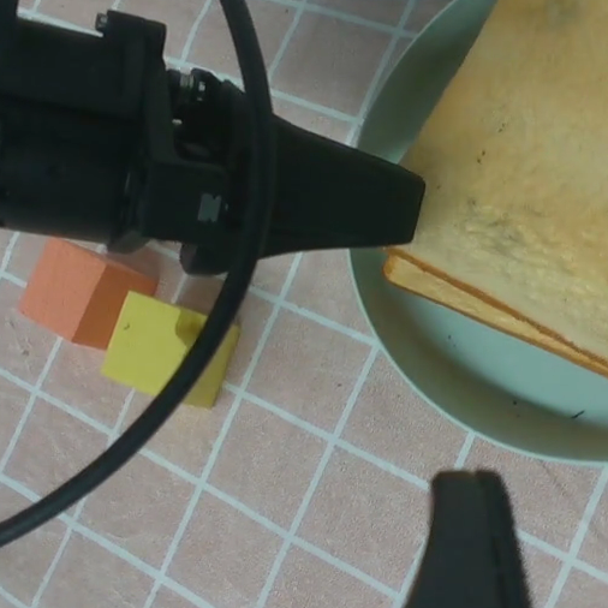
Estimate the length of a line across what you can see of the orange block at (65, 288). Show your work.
True size ≈ 4.0 cm
Endpoints: (33, 273), (119, 313)
Size in pixels = √((119 - 33)² + (313 - 273)²) = 95 px
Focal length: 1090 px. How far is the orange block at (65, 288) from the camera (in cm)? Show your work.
Distance = focal length · true size / size in pixels = 1090 · 4.0 / 95 = 45.9 cm
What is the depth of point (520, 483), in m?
0.380
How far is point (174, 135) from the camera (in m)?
0.295
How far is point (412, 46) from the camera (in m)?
0.411
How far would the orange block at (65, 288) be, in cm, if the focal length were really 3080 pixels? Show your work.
Distance = focal length · true size / size in pixels = 3080 · 4.0 / 95 = 129.7 cm
